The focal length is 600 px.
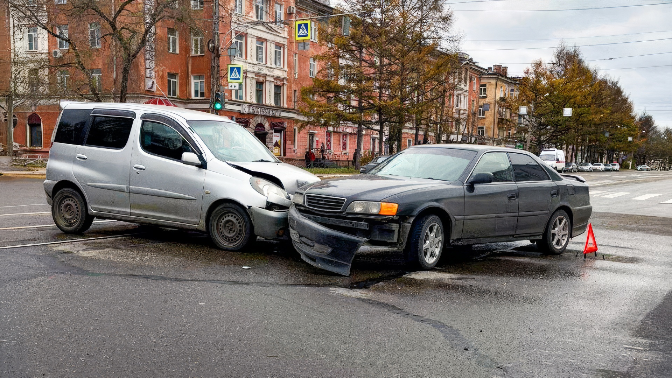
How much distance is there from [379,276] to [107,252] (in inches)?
137

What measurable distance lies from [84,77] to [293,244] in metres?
35.3

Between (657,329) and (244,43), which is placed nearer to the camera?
(657,329)

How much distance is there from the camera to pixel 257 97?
47500 millimetres

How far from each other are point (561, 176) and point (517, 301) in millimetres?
4299

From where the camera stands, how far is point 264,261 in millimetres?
7445

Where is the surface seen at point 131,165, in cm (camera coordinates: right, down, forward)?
(-289, -33, 852)

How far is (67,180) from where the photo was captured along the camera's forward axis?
8930 millimetres

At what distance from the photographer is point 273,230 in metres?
7.64

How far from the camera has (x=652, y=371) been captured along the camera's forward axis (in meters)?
4.09

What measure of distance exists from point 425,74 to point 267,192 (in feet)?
102

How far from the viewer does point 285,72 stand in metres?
50.1

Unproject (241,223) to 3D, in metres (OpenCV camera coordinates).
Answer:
(-1.23, 0.45, 7.86)

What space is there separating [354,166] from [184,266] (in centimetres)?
4307

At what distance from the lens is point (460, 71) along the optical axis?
41.9m

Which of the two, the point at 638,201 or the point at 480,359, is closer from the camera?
the point at 480,359

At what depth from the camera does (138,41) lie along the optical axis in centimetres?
3231

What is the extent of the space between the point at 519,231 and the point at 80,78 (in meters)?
33.7

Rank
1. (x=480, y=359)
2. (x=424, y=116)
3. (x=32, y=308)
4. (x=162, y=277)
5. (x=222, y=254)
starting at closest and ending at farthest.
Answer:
(x=480, y=359)
(x=32, y=308)
(x=162, y=277)
(x=222, y=254)
(x=424, y=116)

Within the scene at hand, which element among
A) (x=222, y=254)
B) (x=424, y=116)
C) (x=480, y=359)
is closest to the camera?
(x=480, y=359)

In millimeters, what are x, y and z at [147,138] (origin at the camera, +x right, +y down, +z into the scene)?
(-2666, -712, 8555)

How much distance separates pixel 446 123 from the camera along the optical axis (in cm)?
4547

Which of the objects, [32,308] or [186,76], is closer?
[32,308]
